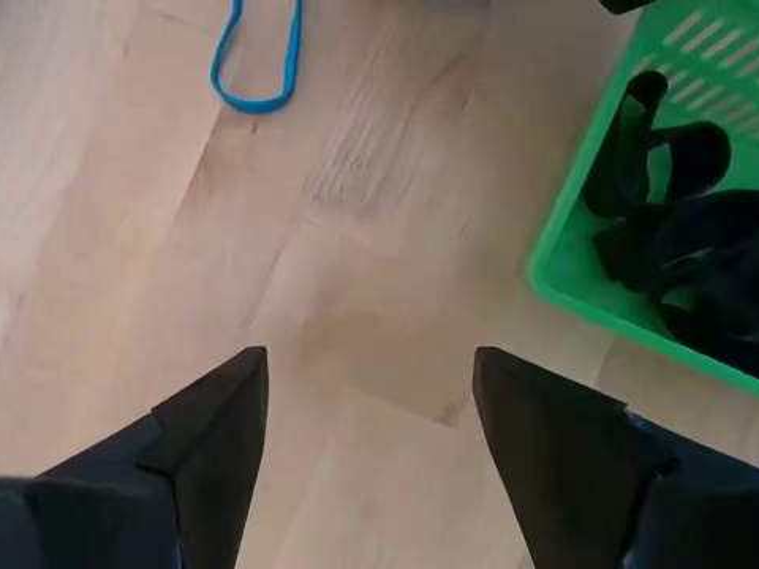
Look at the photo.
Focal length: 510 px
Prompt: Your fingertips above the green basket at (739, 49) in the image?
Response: No.

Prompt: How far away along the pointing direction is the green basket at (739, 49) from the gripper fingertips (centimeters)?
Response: Approximately 9 cm.

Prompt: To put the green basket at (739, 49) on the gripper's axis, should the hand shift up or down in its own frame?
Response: Up.

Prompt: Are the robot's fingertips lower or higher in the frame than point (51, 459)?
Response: Higher.

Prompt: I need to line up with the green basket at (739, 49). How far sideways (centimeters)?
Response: Right 13 cm.

